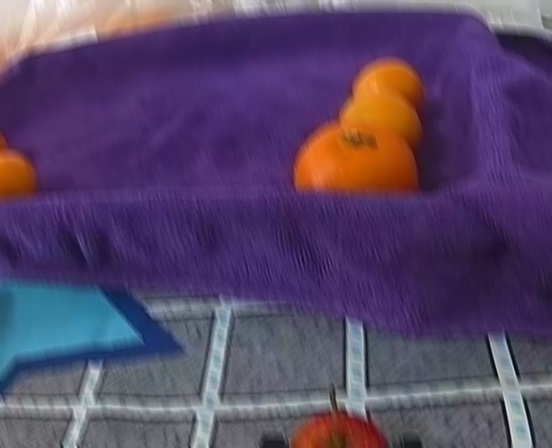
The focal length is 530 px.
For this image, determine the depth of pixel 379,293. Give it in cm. 14.9 centimeters
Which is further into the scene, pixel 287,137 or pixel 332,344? pixel 287,137
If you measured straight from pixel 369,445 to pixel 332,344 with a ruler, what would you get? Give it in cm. 5.0 centimeters
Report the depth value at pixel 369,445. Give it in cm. 10.3 centimeters
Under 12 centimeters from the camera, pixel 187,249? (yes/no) no
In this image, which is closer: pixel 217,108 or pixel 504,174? pixel 504,174
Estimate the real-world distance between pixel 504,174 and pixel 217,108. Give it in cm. 18.5 centimeters
